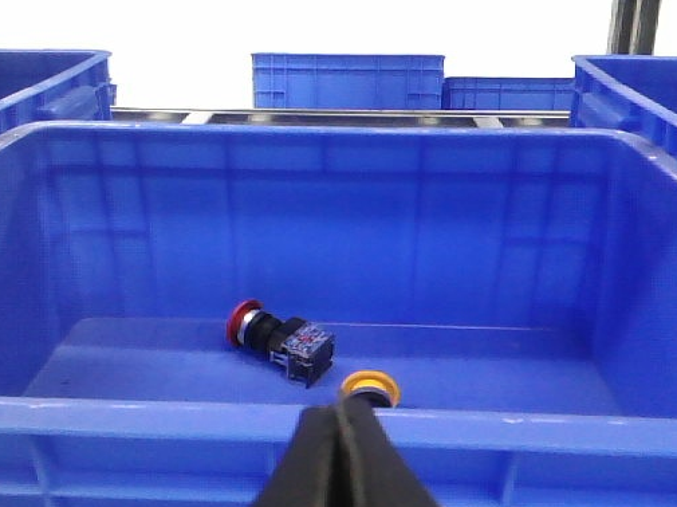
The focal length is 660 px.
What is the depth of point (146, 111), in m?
1.133
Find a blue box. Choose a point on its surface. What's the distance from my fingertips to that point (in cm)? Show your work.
Where the fingertips would meet: pixel (341, 452), depth ~ 11.7 cm
Blue box: pixel (374, 82), depth ~ 146.5 cm
Ahead = object depth - fingertip depth = 146.5 - 11.7 = 134.8 cm
Right of the fingertips ~ 10.8 cm
Down from the fingertips ~ -45.0 cm
Straight-line distance = sqrt(ahead**2 + right**2 + down**2) = sqrt(134.8**2 + 10.8**2 + (-45.0)**2) = 142.5 cm
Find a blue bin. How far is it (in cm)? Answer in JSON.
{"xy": [547, 283], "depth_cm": 50.5}
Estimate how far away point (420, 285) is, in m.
0.511
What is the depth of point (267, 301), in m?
0.524
